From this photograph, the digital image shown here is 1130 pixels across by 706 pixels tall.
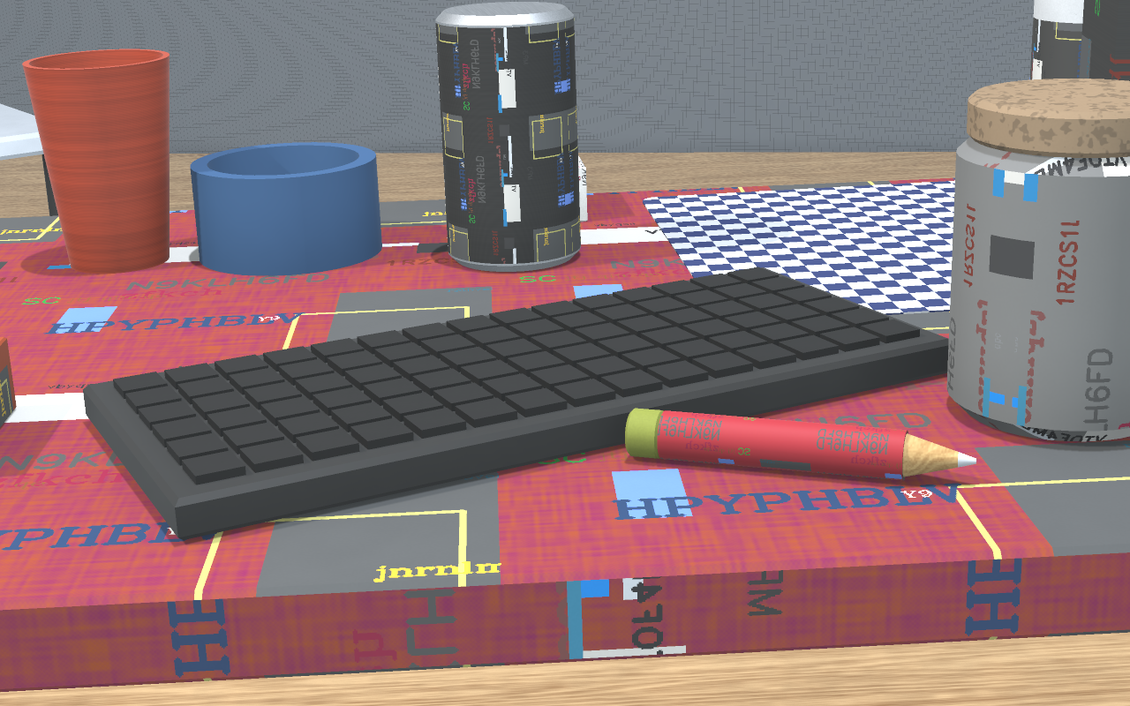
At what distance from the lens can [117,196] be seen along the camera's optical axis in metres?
0.817

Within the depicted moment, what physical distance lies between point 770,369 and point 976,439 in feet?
0.257

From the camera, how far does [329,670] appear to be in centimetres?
49.2

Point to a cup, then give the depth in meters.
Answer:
(107, 153), 0.808 meters

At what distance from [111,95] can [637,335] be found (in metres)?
0.307

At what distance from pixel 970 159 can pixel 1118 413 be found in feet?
0.325

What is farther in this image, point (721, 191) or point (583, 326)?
point (721, 191)

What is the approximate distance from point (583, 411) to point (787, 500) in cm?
8.1

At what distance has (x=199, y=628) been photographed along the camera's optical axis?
1.595ft

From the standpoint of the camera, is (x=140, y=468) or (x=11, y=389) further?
(x=11, y=389)

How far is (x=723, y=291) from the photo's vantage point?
70.1cm

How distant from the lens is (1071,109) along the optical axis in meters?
0.544

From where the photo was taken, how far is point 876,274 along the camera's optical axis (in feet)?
2.564

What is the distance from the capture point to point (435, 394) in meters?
0.590

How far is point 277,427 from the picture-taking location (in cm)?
57.0

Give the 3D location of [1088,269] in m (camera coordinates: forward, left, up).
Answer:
(0.549, -0.171, 0.027)

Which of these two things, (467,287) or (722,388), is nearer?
(722,388)

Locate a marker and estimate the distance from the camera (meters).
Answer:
(786, 445), 0.549 meters

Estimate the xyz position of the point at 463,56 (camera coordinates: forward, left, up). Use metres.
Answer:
(0.780, 0.047, 0.138)
